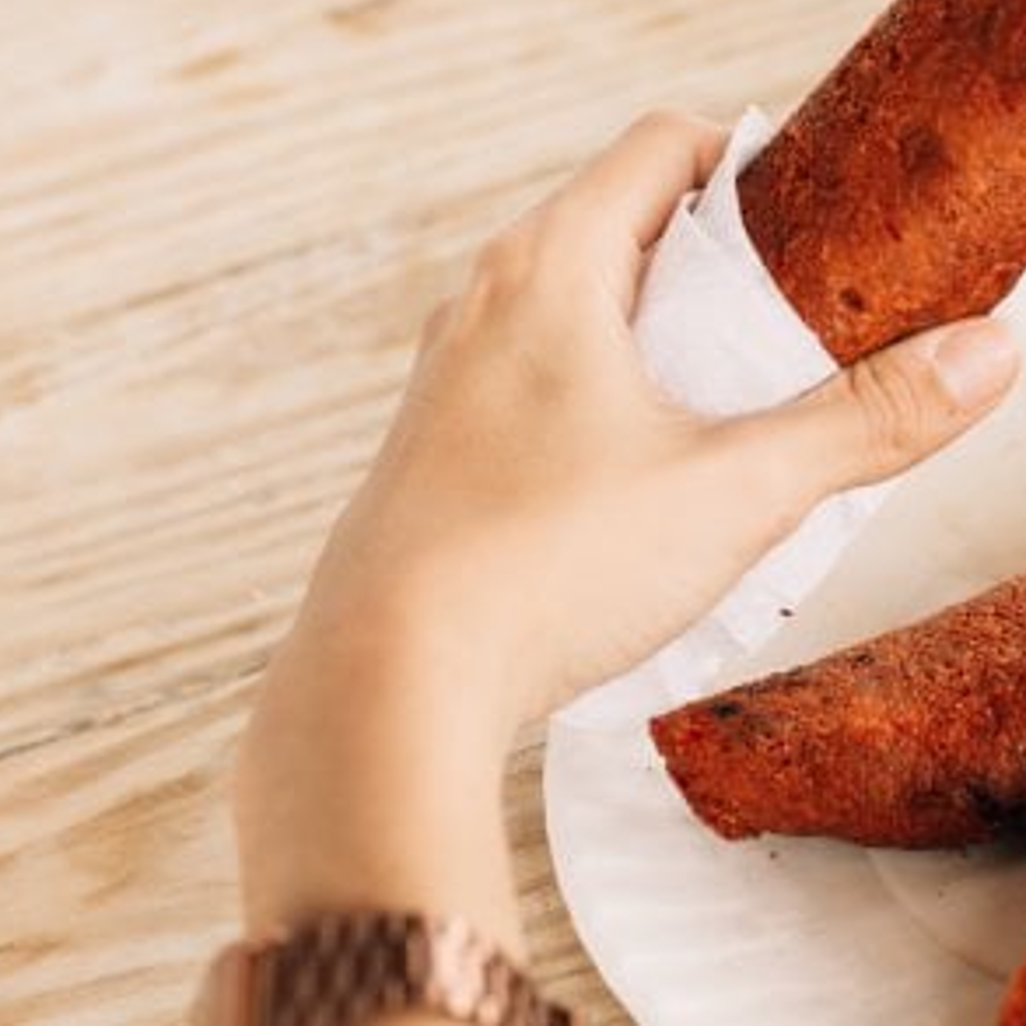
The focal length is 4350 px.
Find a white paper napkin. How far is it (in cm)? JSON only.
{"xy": [723, 376], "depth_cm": 73.1}
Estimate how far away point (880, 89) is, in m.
0.74
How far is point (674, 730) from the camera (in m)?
0.74
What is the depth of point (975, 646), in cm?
75.4
